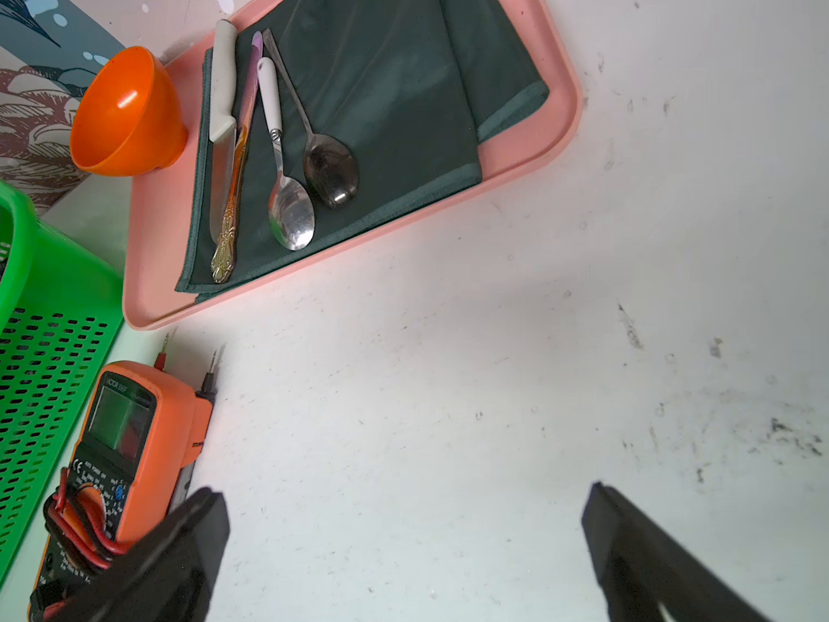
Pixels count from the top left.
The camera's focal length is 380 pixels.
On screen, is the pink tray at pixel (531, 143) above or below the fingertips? above
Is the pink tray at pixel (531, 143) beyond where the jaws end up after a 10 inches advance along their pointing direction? no
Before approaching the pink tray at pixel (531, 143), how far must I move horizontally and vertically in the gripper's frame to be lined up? right 2.9 inches, up 2.4 inches
